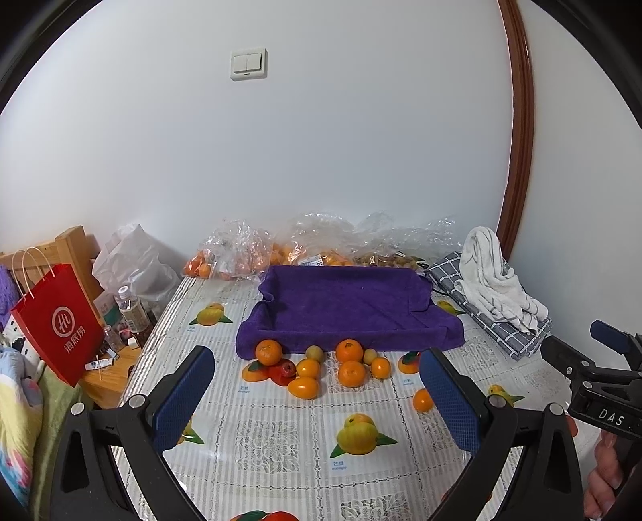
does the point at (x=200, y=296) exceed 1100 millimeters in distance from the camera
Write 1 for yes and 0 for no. 0
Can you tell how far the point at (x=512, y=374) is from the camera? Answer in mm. 317
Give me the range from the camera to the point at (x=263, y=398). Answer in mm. 308
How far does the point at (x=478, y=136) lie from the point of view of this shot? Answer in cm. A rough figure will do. 51
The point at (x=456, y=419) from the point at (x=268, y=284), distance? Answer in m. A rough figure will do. 0.44
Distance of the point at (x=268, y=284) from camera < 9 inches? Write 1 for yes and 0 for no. 0
